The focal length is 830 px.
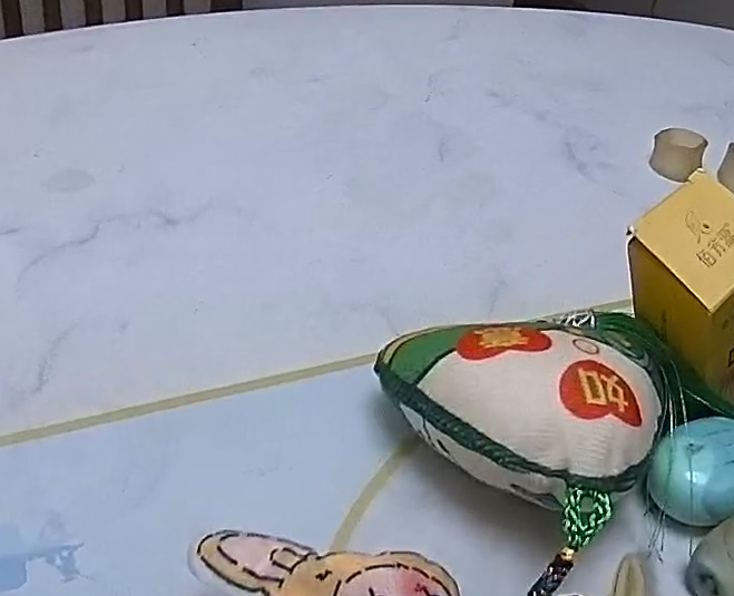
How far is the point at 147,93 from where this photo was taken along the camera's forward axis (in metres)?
0.385

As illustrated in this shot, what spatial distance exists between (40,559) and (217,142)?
0.701 ft

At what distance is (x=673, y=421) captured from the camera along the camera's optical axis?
21.9 centimetres

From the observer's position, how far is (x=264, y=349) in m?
0.252

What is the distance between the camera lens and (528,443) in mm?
185

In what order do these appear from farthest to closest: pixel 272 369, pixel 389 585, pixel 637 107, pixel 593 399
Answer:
1. pixel 637 107
2. pixel 272 369
3. pixel 593 399
4. pixel 389 585

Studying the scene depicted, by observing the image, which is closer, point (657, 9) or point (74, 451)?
point (74, 451)

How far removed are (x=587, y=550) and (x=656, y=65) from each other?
391 millimetres

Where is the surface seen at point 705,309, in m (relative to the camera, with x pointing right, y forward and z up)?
(0.083, 0.193, -0.001)

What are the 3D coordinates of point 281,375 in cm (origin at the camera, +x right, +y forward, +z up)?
(-2.5, 24.4, -2.3)

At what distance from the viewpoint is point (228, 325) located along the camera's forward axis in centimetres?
25.8

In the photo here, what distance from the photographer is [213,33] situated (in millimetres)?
450

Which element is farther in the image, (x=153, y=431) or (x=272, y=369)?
(x=272, y=369)

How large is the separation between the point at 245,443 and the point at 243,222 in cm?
10.8

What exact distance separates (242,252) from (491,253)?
0.299 feet

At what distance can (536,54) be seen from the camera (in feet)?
1.581

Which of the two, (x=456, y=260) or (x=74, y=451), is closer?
(x=74, y=451)

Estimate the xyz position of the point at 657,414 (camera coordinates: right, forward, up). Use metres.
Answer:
(0.076, 0.208, -0.029)

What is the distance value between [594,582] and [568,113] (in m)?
0.282

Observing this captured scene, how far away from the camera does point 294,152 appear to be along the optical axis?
35.0 cm

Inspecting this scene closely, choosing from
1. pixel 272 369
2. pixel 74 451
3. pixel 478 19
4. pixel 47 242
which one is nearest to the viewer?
pixel 74 451

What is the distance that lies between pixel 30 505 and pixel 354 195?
0.180m

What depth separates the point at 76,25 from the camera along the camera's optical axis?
1020 mm
